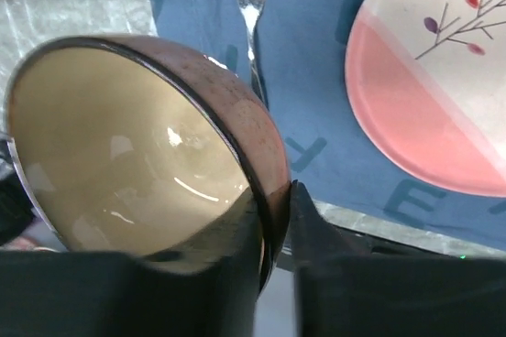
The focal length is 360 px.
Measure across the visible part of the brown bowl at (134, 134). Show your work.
True span ≈ 11.4 cm
Opposite edges: (5, 124), (289, 175)
Span in pixels = sqrt((289 - 5)^2 + (175 - 124)^2) = 289 px
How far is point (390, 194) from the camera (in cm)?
34.7
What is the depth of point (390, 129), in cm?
29.7
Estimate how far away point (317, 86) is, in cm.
30.2
